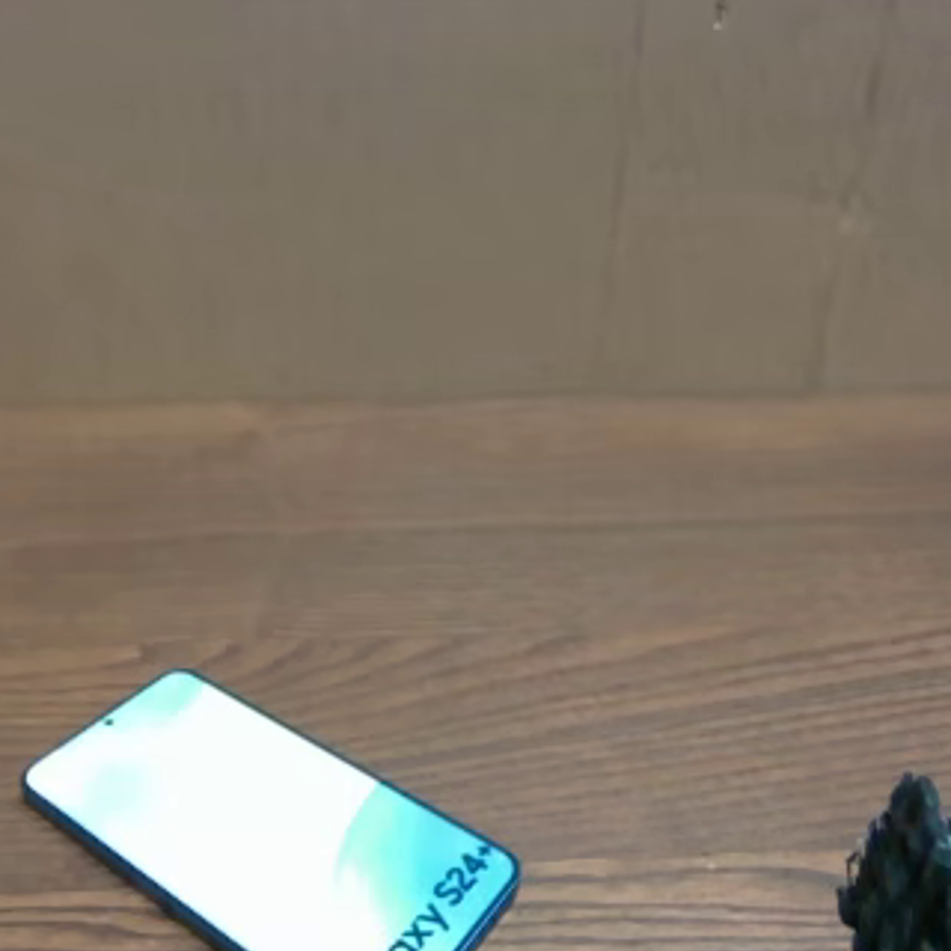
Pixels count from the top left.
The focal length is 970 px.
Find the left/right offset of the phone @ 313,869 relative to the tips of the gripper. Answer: 3.1 centimeters left
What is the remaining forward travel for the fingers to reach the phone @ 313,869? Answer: 14.2 centimeters
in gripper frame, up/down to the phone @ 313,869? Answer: 15.3 centimeters down
